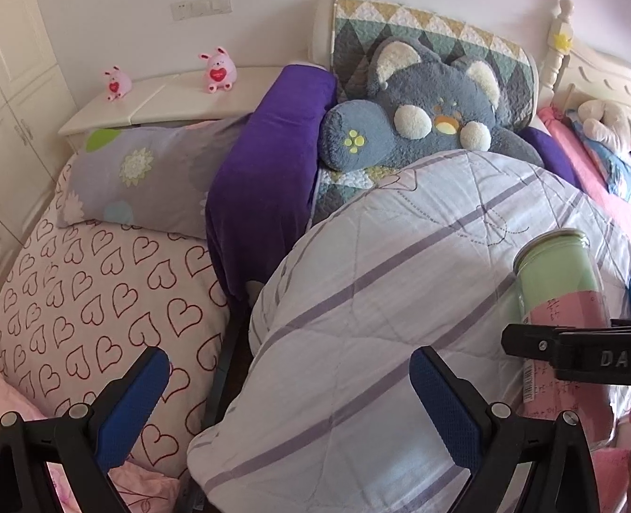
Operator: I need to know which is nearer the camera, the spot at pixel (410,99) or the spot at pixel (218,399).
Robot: The spot at pixel (218,399) is in front.
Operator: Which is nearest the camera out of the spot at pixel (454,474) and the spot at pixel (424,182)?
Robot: It looks like the spot at pixel (454,474) is nearer.
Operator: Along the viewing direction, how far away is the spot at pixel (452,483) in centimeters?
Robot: It's 11.0 centimeters away.
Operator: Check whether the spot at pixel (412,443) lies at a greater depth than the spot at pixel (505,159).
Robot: No
